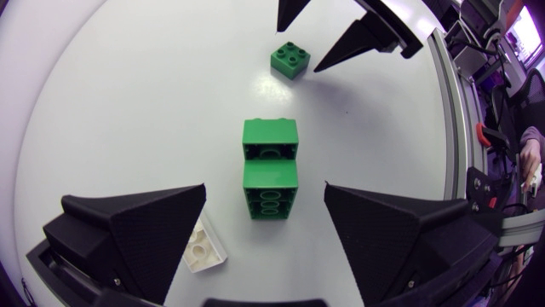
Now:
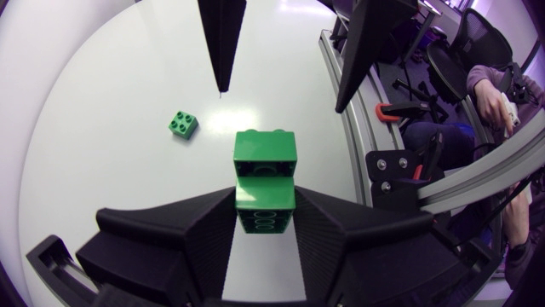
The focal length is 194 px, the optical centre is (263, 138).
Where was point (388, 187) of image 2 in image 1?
[477, 208]
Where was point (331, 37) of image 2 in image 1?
[446, 39]
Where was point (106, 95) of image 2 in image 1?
[180, 8]
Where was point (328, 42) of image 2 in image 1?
[442, 42]
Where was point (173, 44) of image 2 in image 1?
out of view
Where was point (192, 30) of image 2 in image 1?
out of view
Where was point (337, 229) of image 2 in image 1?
on the gripper
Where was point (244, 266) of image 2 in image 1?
[324, 263]
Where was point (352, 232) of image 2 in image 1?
on the gripper
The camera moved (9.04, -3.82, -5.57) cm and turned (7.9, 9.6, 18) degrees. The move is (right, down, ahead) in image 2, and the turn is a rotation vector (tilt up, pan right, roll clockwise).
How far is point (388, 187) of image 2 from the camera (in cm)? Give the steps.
In image 1: (477, 208)
Lens distortion: too large to triangulate
Estimated depth ≈ 18.9 cm
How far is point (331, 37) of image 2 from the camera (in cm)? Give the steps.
In image 1: (446, 39)
Lens distortion: too large to triangulate
Estimated depth ≈ 31.1 cm
